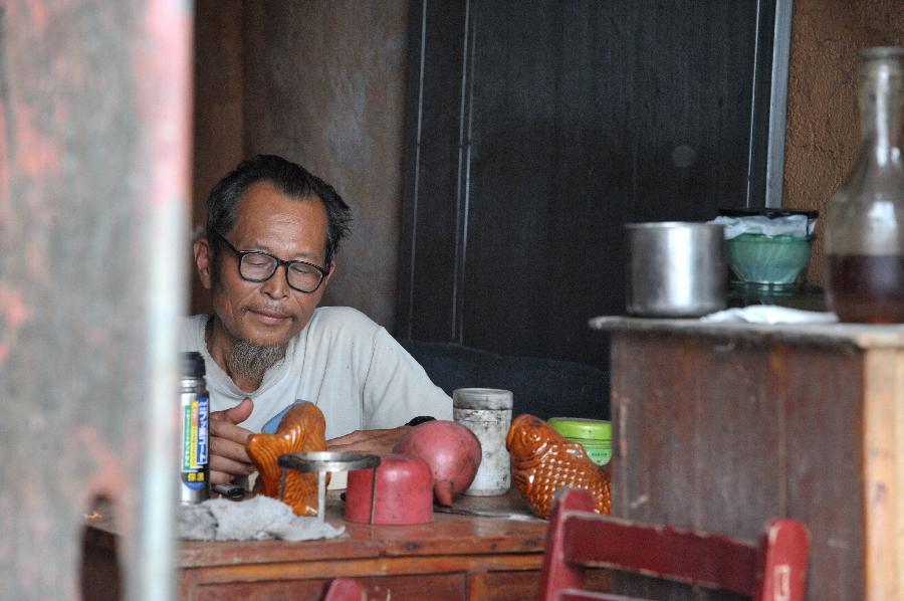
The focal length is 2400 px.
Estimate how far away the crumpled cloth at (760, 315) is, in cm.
253.2
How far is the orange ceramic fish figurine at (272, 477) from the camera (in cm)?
297.5
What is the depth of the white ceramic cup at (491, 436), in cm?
314.1
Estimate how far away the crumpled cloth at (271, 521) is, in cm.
278.0
